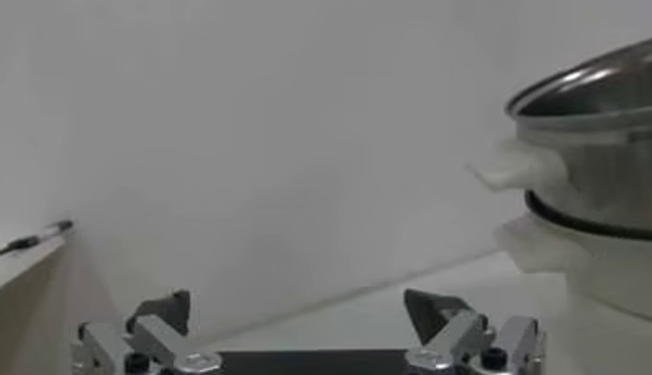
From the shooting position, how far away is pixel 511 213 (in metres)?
0.711

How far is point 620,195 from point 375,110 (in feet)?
1.289

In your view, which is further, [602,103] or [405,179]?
[405,179]

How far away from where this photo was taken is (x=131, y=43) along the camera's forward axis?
2.124ft

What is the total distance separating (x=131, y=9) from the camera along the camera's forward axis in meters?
0.640

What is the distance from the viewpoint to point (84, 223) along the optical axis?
68.9cm

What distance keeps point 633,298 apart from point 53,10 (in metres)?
0.666

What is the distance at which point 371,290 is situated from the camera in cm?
71.8

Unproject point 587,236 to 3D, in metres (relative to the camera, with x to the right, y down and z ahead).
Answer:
(0.154, 0.029, 0.338)

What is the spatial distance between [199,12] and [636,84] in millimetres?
468

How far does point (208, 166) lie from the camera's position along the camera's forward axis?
2.239ft

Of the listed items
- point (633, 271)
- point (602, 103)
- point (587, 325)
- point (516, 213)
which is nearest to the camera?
point (633, 271)

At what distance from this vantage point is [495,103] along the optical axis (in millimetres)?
684

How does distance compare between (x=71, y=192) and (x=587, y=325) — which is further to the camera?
(x=71, y=192)

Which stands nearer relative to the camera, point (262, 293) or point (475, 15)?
point (475, 15)

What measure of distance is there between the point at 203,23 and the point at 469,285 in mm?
448

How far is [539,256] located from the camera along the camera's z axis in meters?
0.366

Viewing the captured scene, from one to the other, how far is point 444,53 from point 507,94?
92 mm

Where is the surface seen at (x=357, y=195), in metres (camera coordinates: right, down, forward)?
(0.039, 0.010, 0.699)

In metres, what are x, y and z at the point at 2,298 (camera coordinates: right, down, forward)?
(-0.446, 0.154, 0.701)

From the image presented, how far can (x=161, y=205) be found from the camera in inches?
27.14

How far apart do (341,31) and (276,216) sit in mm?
246

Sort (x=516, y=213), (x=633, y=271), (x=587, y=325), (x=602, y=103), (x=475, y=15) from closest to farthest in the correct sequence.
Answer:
(x=633, y=271) < (x=587, y=325) < (x=602, y=103) < (x=475, y=15) < (x=516, y=213)
